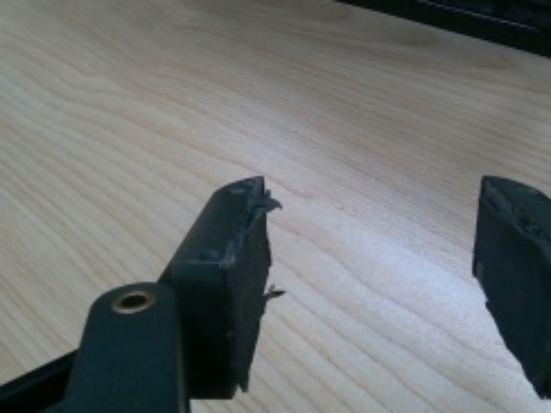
Is the surface at (256, 292) at less than 4 cm from the camera? Return a boolean.
Answer: false
Along the viewing direction, how far away is the surface at (344, 384)?
Answer: 16.1 cm
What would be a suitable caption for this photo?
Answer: An open gripper with worn, dark jaws hovers over a pale wood-grain surface.
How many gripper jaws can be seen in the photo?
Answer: Two gripper jaws can be seen.
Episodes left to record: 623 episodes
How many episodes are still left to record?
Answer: There are 623 episodes left to record.
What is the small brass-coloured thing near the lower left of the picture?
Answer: It is a small metal ring around a hole in the dark gripper part.
From this vantage point, how far off is the wooden table seen at (25, 89)?
Answer: 29.9 cm
